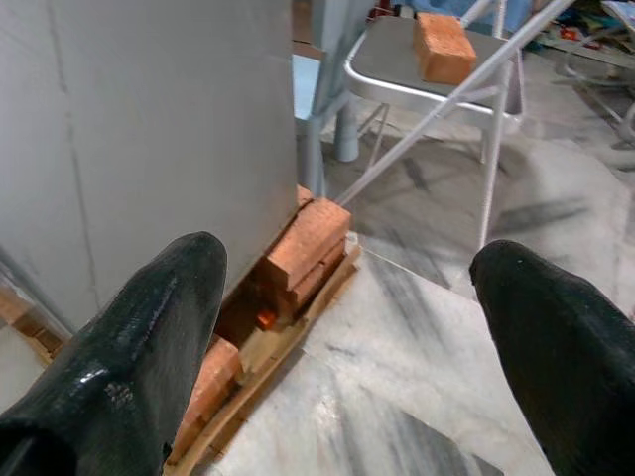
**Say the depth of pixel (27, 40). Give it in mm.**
Approximately 281 mm.

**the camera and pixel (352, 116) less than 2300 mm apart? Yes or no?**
Yes

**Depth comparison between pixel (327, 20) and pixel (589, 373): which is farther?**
Pixel (327, 20).

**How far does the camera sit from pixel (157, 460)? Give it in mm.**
Approximately 69 mm.

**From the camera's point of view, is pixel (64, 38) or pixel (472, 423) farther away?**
Pixel (472, 423), it's more distant.

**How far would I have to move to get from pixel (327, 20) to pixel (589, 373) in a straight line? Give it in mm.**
roughly 783 mm

